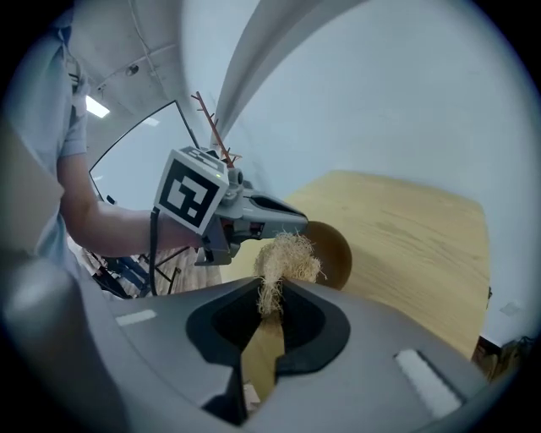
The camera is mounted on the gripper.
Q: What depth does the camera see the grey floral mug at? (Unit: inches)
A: Not in frame
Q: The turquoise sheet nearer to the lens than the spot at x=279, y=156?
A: Not in frame
